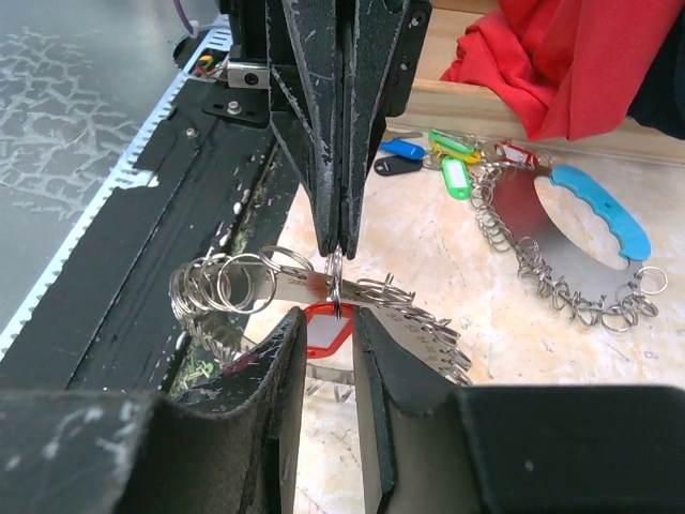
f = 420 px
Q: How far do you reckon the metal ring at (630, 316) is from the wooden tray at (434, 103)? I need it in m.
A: 0.253 metres
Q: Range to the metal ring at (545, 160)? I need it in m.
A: 0.416 metres
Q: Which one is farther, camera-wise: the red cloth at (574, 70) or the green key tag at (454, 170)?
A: The green key tag
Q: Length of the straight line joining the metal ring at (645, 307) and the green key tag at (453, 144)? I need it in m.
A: 0.219 metres
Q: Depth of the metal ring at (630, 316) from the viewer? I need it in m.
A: 0.337 metres
